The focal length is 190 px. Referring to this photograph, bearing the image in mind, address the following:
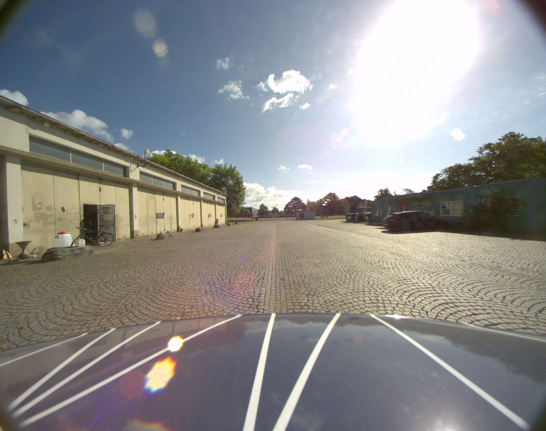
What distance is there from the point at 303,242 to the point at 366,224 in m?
15.3

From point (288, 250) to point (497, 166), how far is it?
46.2m

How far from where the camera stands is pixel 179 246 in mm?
10228

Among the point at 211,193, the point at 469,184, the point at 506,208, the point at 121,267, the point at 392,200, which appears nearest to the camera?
the point at 121,267

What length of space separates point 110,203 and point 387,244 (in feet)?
51.8

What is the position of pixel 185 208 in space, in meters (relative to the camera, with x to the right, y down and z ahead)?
(-9.47, -0.96, 20.41)

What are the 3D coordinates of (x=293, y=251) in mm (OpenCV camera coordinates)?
(852, 1529, 8626)

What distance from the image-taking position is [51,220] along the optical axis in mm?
8314

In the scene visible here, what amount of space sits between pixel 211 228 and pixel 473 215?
2361 cm

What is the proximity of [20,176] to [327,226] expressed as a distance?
75.5 feet

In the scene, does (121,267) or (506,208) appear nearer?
(121,267)

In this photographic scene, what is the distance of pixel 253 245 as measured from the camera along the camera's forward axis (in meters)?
10.5

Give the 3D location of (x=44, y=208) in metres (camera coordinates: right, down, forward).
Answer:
(-9.66, -0.40, 8.09)

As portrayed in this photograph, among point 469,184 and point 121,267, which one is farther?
point 469,184

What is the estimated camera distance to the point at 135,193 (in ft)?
42.9

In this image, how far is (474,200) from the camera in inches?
516

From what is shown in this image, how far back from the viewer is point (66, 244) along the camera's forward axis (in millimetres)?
6939

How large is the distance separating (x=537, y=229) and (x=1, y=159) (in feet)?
79.3

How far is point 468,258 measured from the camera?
660 cm

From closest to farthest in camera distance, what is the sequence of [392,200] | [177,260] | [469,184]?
[177,260] < [392,200] < [469,184]

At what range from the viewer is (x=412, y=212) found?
61.1 feet

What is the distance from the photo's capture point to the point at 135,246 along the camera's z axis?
421 inches

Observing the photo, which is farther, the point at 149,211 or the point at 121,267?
the point at 149,211
